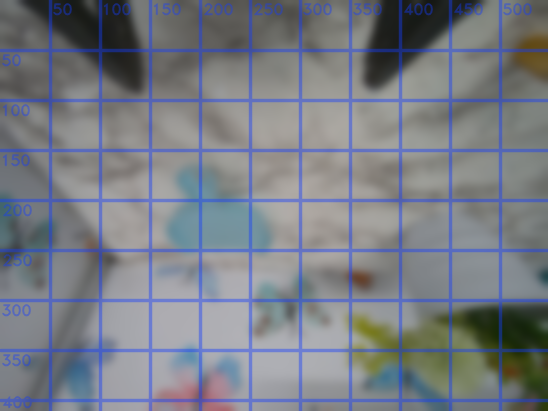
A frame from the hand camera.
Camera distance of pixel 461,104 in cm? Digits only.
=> 20.5
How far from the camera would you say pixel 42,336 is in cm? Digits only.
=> 32.5
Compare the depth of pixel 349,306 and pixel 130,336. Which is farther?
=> pixel 349,306
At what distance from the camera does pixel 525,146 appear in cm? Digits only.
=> 23.8
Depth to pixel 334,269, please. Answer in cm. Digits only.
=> 43.2
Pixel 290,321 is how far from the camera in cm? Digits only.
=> 42.3
